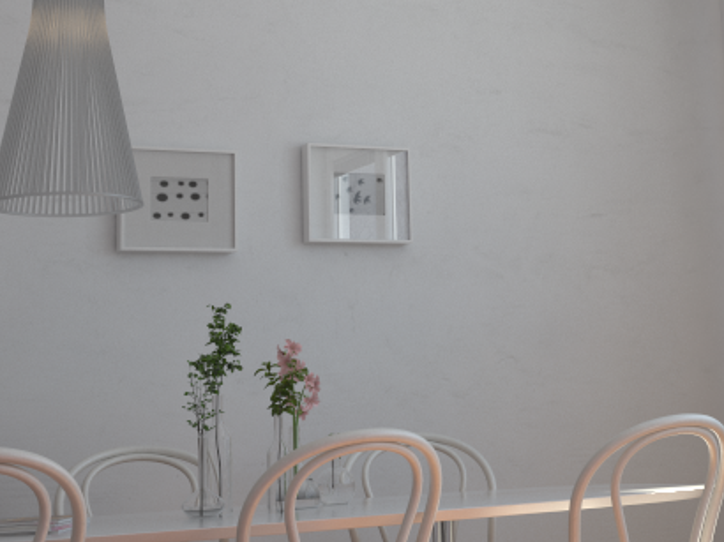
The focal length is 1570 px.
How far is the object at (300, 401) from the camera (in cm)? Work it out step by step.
Edge pixels: (295, 340), (295, 450)
Real size ~ 22.8 cm
Size in the image = 450 - 340 = 110 px
Depth = focal length * real size / size in the image = 1570 * 22.8 / 110 = 325.4 cm
